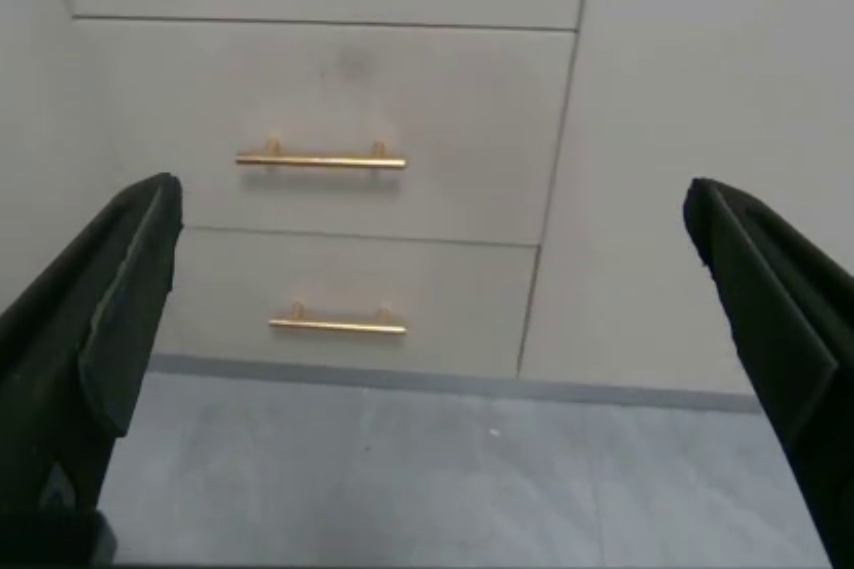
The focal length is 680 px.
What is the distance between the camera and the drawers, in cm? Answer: It's 58.1 cm away.
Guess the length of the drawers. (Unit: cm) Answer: I make the drawers about 39.9 cm.
